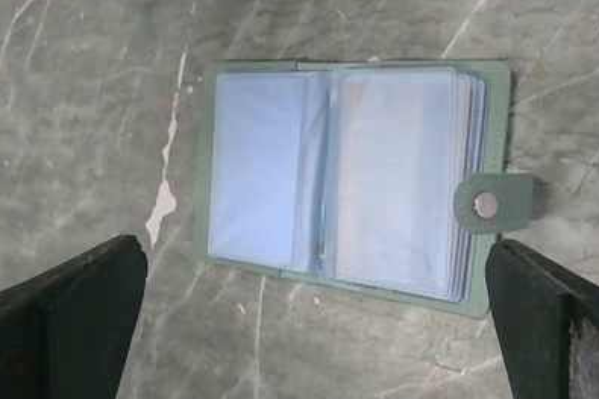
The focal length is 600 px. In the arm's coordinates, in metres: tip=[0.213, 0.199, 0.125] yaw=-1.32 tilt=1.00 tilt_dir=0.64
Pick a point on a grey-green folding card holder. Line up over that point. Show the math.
Grey-green folding card holder: at (489, 204)
Going straight down, the gripper lands at: (466, 221)
Gap right in the picture ≈ 0.018 m
Gap up in the picture ≈ 0.009 m
Picture right, in the arm's axes = (cos(yaw), sin(yaw)) = (cos(-1.32), sin(-1.32)) = (0.248, -0.969)
Picture up, in the arm's axes = (-sin(yaw), cos(yaw)) = (0.969, 0.248)
Move = gap right × picture right + gap up × picture up = 0.018 × (0.248, -0.969) + 0.009 × (0.969, 0.248) = (0.013, -0.015) m
Goal = tip + move = (0.213, 0.199) + (0.013, -0.015) = (0.226, 0.184) m
Distance to move = √(0.013² + (-0.015)²) = 0.01985 m
Lined up already (within 0.02 m)? 0.01985 < 0.02, so yes
